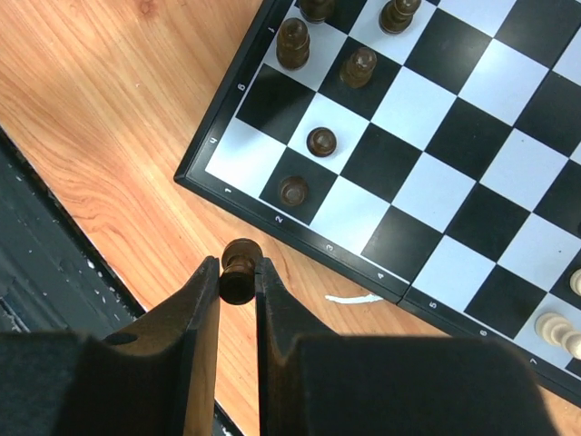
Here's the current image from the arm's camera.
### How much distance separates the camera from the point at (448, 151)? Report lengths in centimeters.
I'd estimate 20.8cm.

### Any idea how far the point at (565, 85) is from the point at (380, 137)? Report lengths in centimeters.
The distance is about 9.1cm.

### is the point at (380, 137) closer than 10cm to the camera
No.

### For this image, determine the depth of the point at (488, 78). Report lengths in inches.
It's about 8.0in away.

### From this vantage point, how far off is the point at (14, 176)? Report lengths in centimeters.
Looks like 22.5cm.

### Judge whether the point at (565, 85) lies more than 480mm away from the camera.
No.

